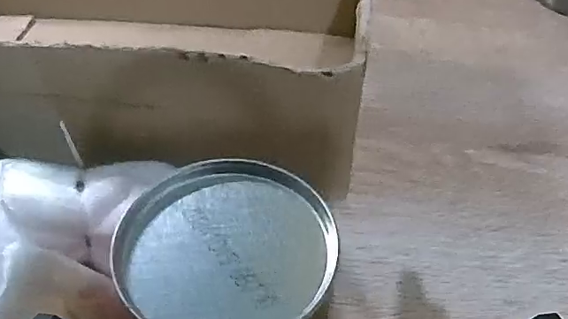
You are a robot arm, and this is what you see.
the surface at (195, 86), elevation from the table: 5.7 cm
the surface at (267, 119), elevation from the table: 4.5 cm
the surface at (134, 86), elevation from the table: 5.6 cm
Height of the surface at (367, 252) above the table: 0.0 cm
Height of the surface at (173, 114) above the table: 4.4 cm
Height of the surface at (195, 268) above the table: 5.6 cm
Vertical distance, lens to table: 16.5 cm
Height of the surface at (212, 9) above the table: 1.7 cm
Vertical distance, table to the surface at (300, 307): 5.6 cm
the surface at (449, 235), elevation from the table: 0.0 cm
